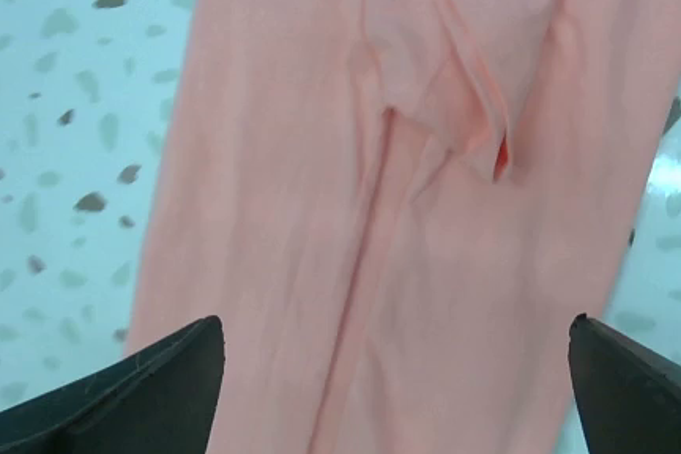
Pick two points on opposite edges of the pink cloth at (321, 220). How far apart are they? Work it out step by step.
Real size ≈ 23.0 cm
Opposite edges: (158, 189), (614, 278)
Apparent size = √((614 − 158)² + (278 − 189)²) = 465 px
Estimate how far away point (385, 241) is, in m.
0.30
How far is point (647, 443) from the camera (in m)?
0.10
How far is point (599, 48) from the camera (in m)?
0.27
